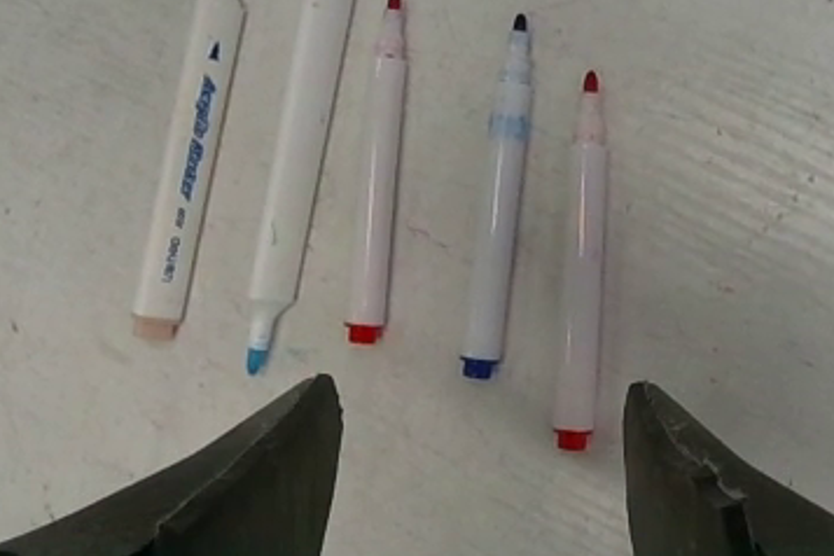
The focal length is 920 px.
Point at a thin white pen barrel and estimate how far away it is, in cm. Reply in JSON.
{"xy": [388, 80], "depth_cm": 22.7}
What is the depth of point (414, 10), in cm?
23.1
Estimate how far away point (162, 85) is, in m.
0.254
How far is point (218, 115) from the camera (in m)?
0.245
